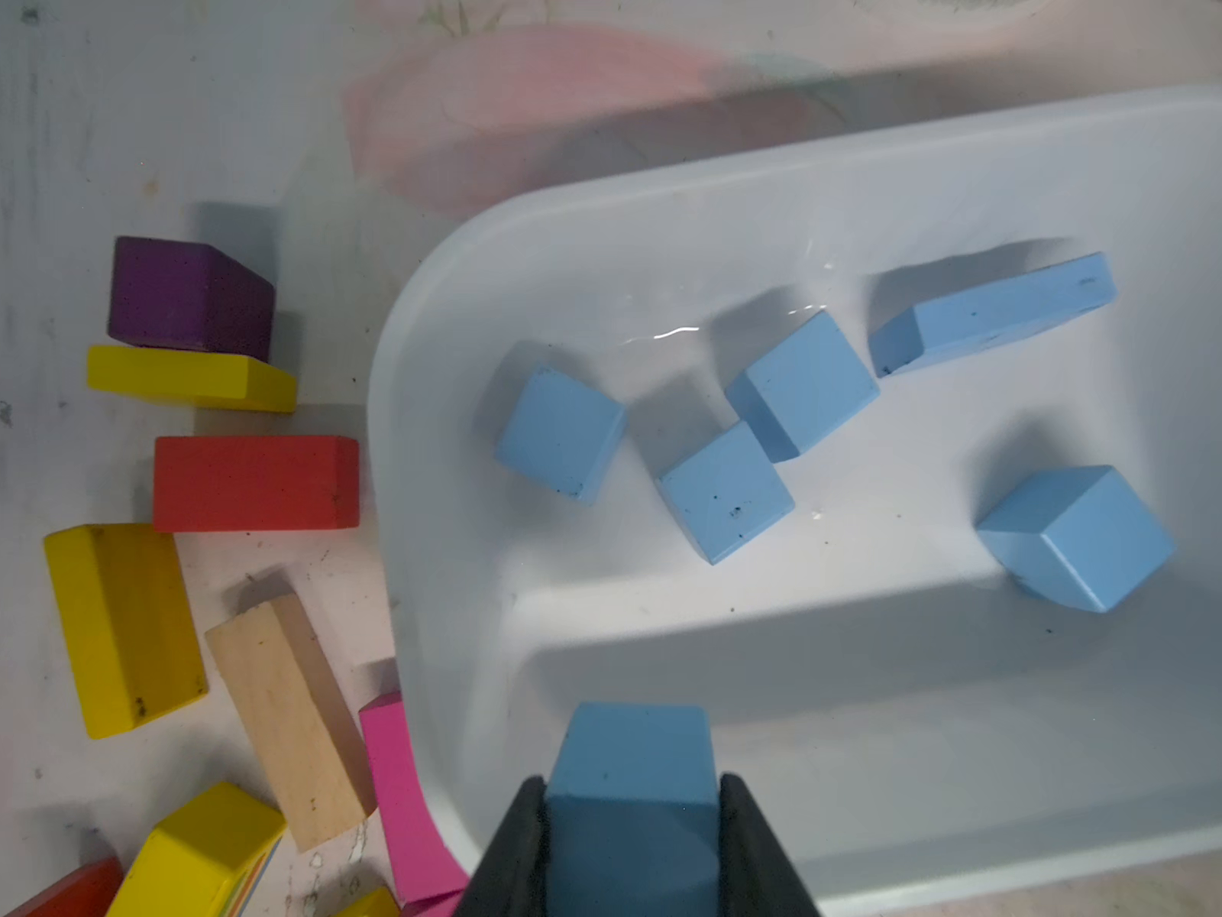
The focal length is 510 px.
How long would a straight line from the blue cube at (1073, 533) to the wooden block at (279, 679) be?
about 24.9 centimetres
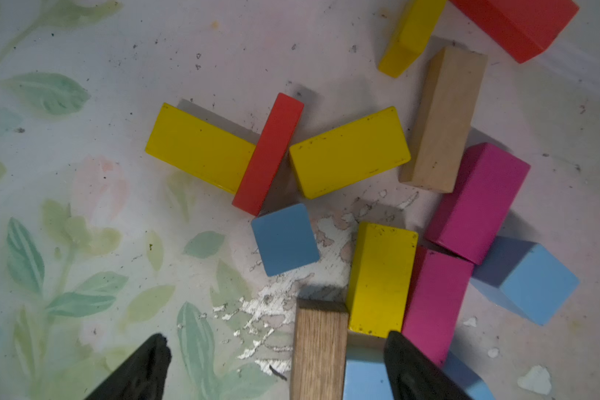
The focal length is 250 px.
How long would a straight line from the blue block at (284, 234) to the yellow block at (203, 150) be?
about 6.5 centimetres
